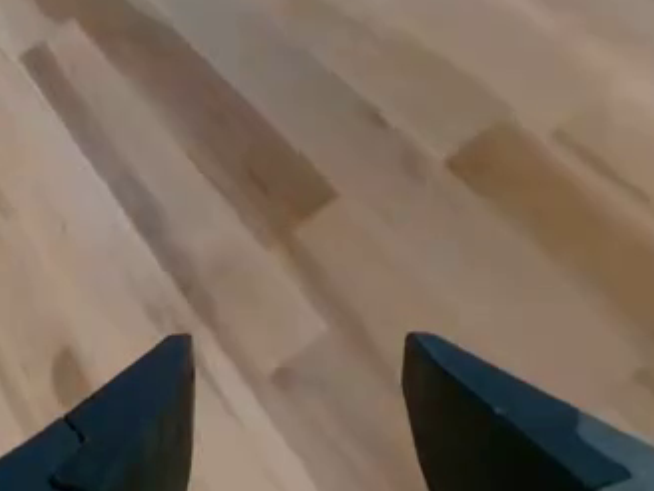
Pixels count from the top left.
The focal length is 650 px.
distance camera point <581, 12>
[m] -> Somewhere near 0.334 m.
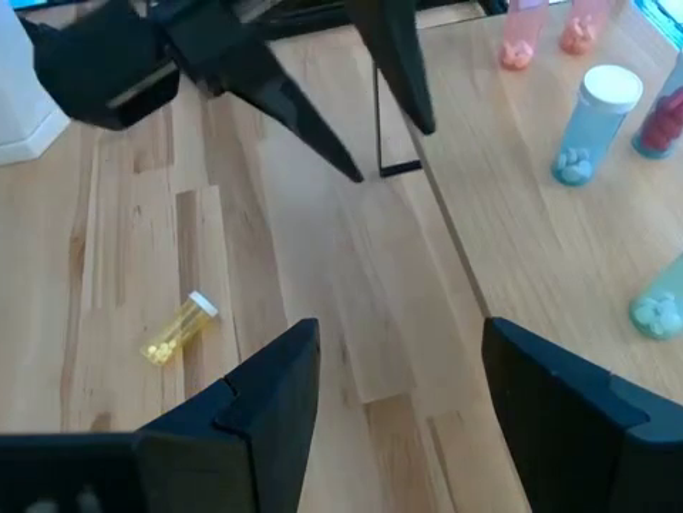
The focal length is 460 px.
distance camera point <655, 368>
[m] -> Somewhere near 0.200 m.
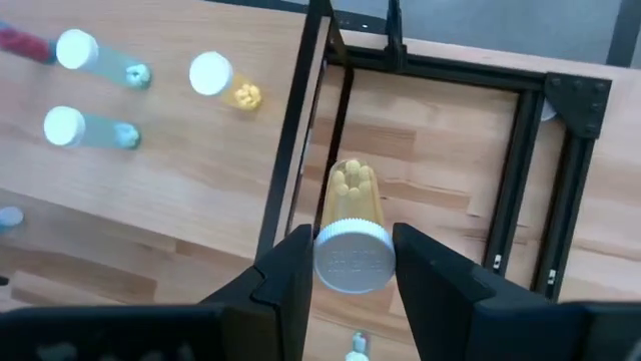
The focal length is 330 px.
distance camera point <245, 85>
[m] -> Somewhere near 0.234 m.
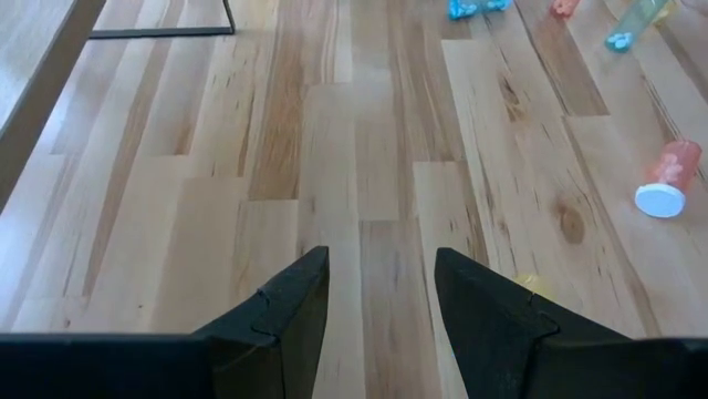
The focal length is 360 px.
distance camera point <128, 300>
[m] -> Somewhere near 0.231 m.
